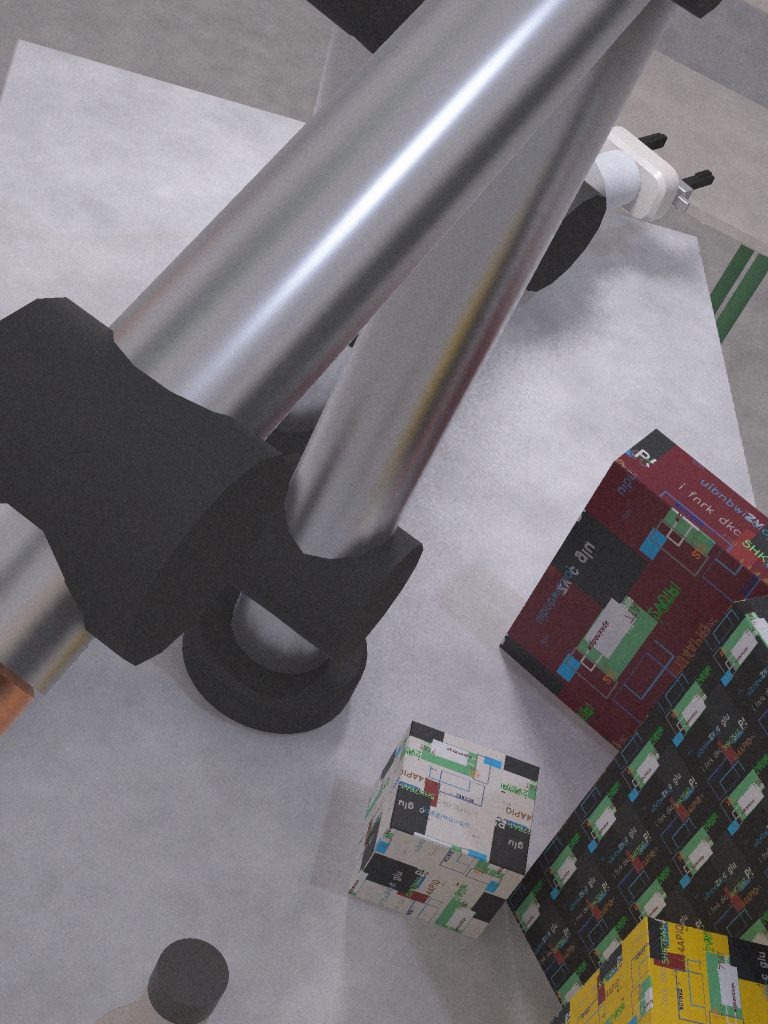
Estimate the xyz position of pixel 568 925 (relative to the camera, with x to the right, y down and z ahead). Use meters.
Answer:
(0.109, 0.245, 0.959)

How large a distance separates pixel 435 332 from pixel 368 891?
34.8cm

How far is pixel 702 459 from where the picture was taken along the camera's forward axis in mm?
1382

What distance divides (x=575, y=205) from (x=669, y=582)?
41.6 cm

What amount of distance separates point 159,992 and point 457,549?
0.600m

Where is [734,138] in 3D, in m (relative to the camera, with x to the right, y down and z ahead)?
(0.593, -0.632, 2.738)

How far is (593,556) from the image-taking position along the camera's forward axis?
106.7 cm

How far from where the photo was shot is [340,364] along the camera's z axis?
1147 mm

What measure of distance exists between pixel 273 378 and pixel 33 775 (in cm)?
47.0

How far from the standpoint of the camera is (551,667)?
1.134 meters

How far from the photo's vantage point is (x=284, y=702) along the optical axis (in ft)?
3.338

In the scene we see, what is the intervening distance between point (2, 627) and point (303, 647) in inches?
19.35

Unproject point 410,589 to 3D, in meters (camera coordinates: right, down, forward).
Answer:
(0.019, 0.056, 1.167)

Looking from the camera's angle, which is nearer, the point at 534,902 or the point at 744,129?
the point at 534,902

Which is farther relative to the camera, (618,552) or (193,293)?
(618,552)

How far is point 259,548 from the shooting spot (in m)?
0.965

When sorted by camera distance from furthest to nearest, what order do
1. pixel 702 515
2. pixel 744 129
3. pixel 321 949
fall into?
pixel 744 129 > pixel 702 515 > pixel 321 949

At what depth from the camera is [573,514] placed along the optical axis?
128.0cm

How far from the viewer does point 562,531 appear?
49.69 inches

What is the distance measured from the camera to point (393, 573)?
0.967 meters

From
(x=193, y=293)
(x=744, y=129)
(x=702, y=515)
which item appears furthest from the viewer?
(x=744, y=129)

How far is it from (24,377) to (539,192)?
342 mm

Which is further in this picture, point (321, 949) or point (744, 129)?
point (744, 129)
